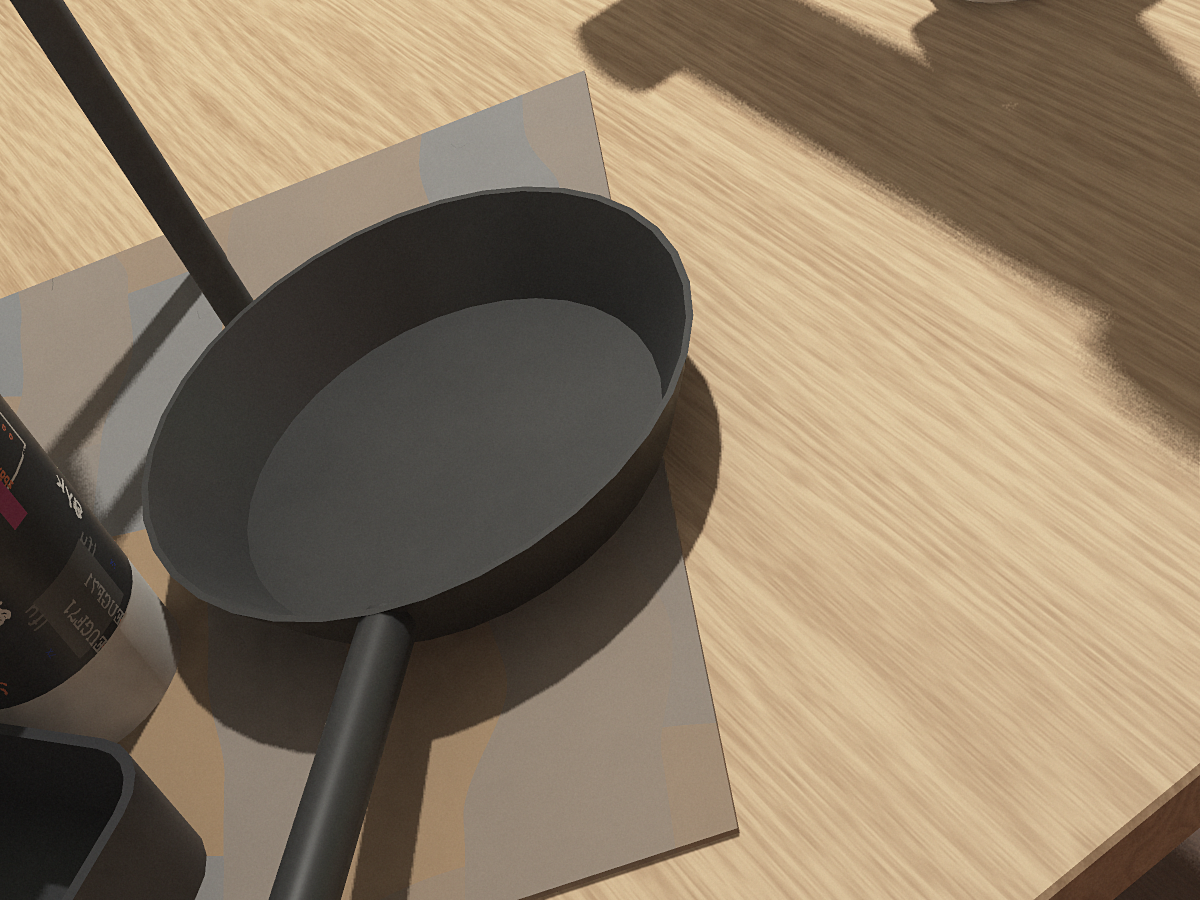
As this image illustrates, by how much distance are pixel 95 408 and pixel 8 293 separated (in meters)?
0.143

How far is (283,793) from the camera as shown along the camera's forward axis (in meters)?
0.772

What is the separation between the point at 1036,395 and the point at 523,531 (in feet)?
0.665

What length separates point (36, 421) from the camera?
999mm

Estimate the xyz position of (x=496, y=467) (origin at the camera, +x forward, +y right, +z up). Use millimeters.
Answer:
(849, -42, -7)

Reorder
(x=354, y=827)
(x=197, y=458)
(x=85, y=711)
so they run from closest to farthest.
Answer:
(x=354, y=827), (x=85, y=711), (x=197, y=458)

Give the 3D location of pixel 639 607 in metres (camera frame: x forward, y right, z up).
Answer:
(0.771, 0.015, -0.058)

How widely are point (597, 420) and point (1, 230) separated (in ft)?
1.496

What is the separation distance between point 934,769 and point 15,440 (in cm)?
35.1

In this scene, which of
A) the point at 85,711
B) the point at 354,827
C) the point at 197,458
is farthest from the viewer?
the point at 197,458

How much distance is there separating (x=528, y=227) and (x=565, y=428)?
10.7cm

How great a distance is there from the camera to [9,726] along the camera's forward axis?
0.771 meters

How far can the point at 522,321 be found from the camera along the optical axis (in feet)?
2.984

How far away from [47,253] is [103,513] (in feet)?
0.772

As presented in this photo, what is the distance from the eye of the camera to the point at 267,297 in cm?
92.1

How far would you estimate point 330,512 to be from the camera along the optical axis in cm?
86.7

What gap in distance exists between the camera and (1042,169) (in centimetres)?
86.5

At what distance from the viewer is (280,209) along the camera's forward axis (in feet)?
3.451

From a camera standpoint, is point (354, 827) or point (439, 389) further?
point (439, 389)

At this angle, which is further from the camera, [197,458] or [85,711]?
[197,458]

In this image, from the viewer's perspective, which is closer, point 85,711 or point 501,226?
point 85,711

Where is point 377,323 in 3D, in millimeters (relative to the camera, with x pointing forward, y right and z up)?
(933, -99, 56)

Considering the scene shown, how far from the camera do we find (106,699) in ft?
2.662
